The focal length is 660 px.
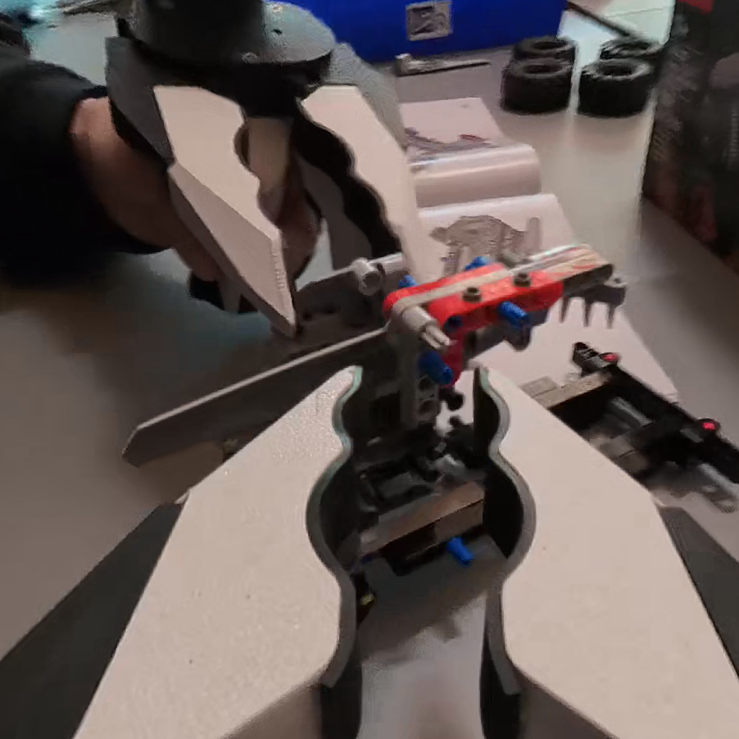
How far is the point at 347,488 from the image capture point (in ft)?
0.340

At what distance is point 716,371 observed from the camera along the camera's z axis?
273 millimetres

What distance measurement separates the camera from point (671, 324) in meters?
0.302

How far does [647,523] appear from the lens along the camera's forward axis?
0.086 meters

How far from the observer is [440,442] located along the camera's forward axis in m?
0.178

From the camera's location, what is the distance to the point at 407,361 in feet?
0.556

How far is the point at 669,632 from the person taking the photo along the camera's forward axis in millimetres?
69

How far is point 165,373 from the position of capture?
314mm

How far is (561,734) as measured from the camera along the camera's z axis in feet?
0.205
